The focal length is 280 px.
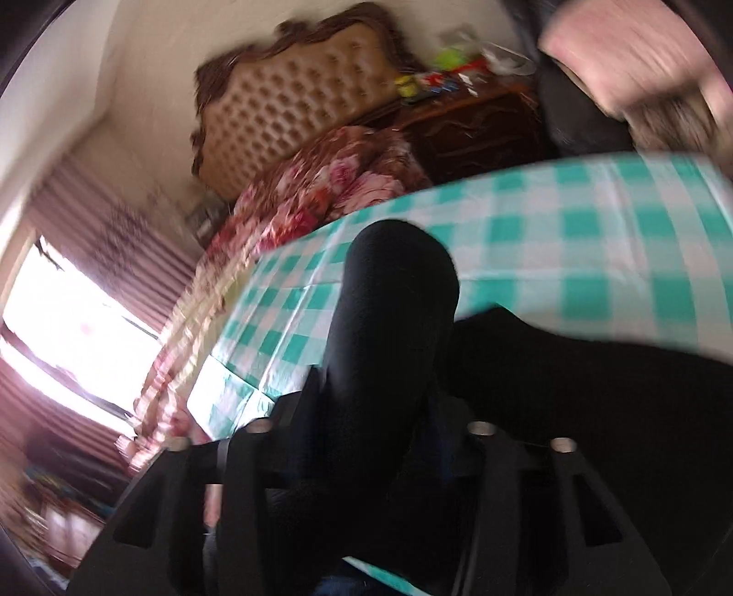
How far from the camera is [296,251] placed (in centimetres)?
74.1

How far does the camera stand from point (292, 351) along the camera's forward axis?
484mm

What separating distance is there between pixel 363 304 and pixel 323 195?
945 millimetres

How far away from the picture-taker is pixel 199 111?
1349 millimetres

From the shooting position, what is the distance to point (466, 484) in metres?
0.061

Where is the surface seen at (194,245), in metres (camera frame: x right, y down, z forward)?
(-1.712, -0.582, 2.363)

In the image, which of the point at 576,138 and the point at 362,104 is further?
the point at 362,104

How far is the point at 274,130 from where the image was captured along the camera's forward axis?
56.33 inches

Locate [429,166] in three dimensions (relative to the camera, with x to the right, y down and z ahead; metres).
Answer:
(0.235, -0.538, 0.994)

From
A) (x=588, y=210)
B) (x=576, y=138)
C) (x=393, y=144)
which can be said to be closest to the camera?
(x=588, y=210)

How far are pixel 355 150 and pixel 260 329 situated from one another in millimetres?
823

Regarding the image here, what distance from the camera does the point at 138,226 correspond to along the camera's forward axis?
1880 mm

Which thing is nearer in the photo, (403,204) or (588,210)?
(588,210)

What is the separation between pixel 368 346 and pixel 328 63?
145.4cm

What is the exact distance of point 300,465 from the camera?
6.7 centimetres

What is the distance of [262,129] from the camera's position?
4.709ft

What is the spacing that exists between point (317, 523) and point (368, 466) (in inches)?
1.18

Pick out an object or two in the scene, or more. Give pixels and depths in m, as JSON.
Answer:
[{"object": "checked cloth", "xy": [572, 220], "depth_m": 0.273}, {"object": "dark wooden nightstand", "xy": [476, 133], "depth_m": 0.794}, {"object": "floral blanket", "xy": [320, 192], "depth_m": 0.969}, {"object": "tufted brown headboard", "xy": [293, 101], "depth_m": 1.213}, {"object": "black pants", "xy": [394, 321], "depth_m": 0.121}]
